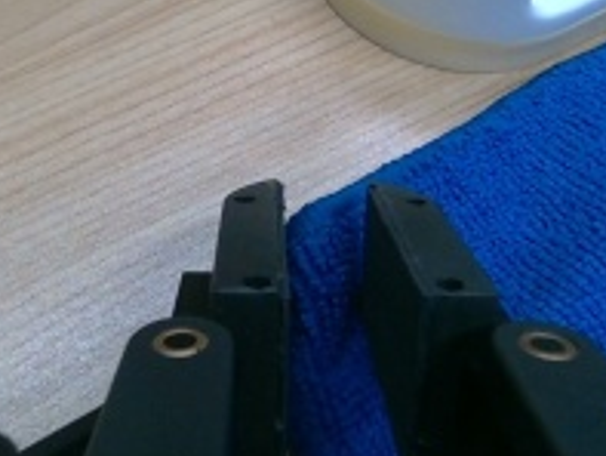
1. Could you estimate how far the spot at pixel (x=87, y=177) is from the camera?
4.7 in
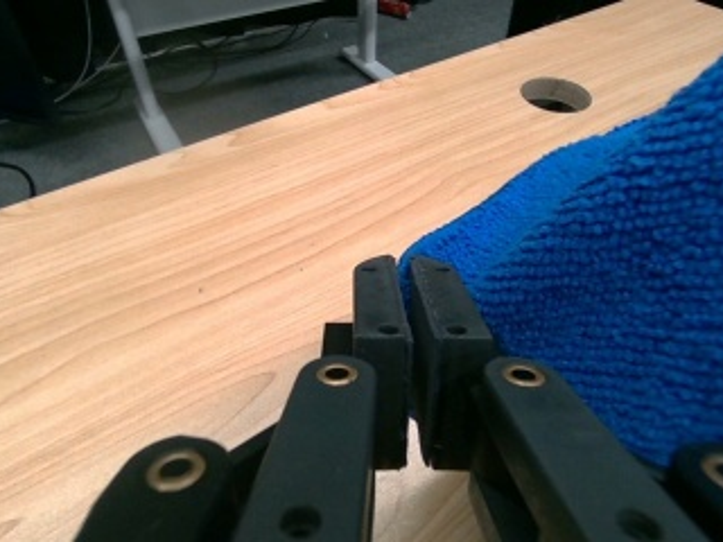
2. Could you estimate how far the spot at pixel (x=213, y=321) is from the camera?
8.6 in
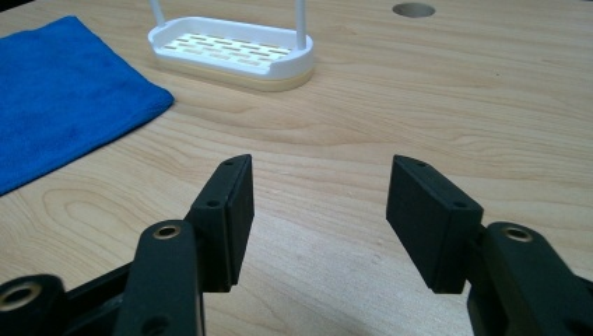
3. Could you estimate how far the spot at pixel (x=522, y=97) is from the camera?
9.1 in
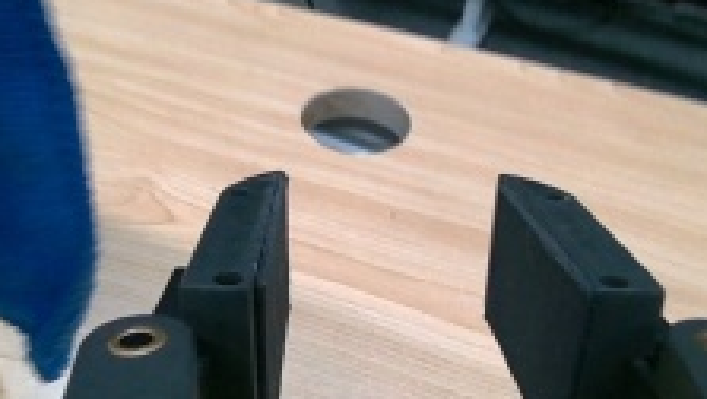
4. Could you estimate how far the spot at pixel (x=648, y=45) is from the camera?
66.0 in
